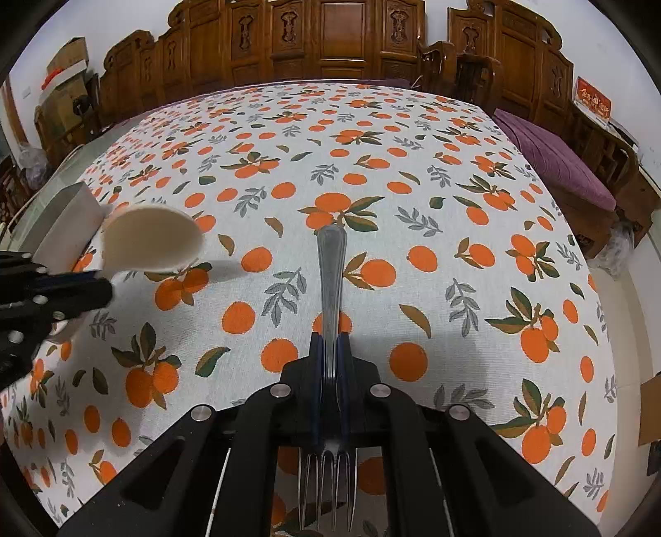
Question: Is it the surface at (277, 441) or the surface at (297, 338) that's closer to the camera?
Answer: Going with the surface at (277, 441).

Question: Give an estimate of the distance between the surface at (297, 338) and the surface at (430, 152). Give it in centimetres.
Answer: About 24.1 cm apart.

Question: Is the gap between the camera and the surface at (468, 313) smaller than 30 cm? True or false?
Answer: true

